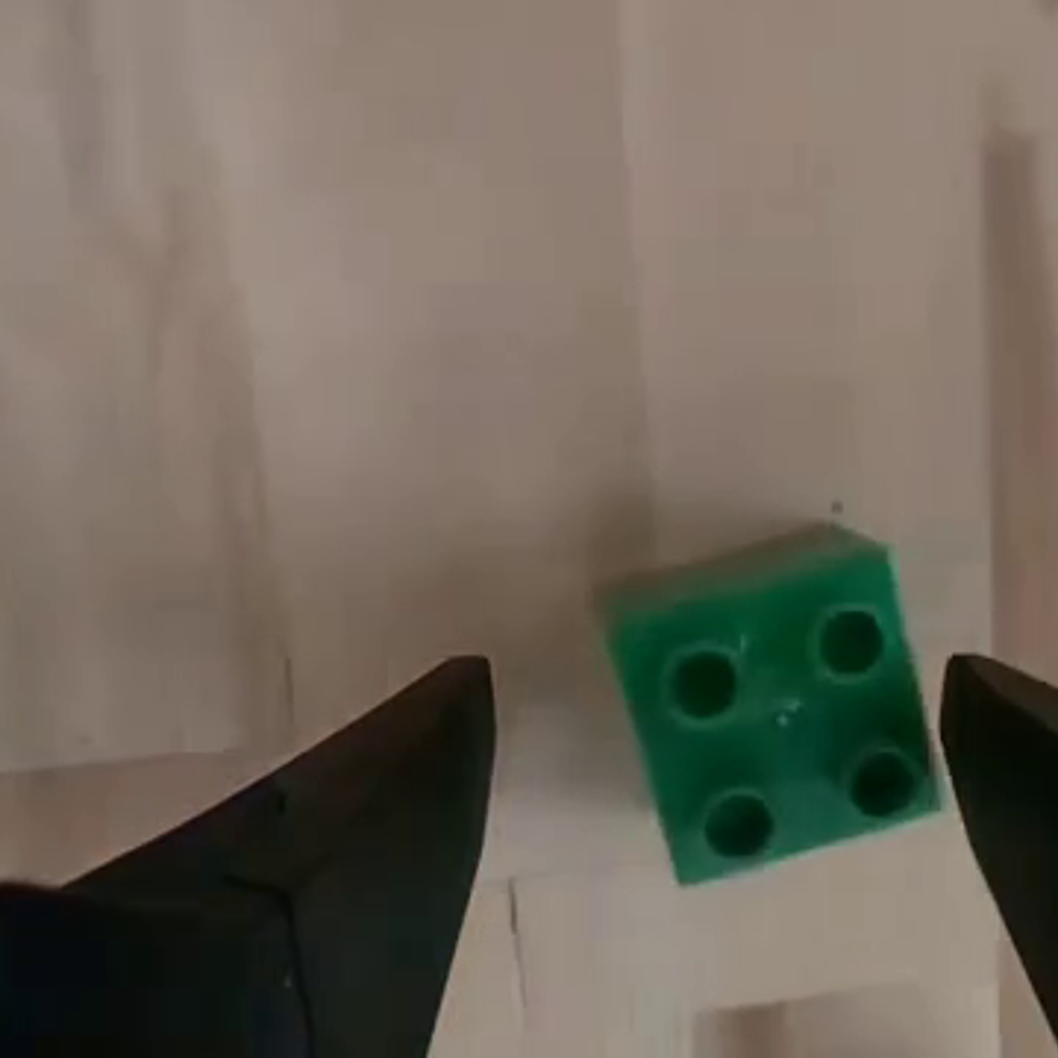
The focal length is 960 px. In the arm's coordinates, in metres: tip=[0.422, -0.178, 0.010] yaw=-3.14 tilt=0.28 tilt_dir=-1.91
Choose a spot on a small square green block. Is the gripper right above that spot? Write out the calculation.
Small square green block: pixel (777, 742)
Where the gripper would land: (735, 692)
Gap right in the picture: about 0.003 m
Gap up in the picture: about -0.003 m
Picture right, in the arm's axes = (cos(yaw), sin(yaw)) = (cos(-3.14), sin(-3.14)) = (-1.000, -0.002)
Picture up, in the arm's axes = (-sin(yaw), cos(yaw)) = (0.002, -1.000)
Move = gap right * picture right + gap up * picture up = 0.003 * (-1.000, -0.002) + (-0.003) * (0.002, -1.000) = (-0.003, 0.003) m
New position = tip + move = (0.422, -0.178) + (-0.003, 0.003) = (0.419, -0.175) m
Length of the move = sqrt((-0.003)^2 + 0.003^2) = 0.004 m
Lined up (within 0.02 m)? 0.004 < 0.02, so yes
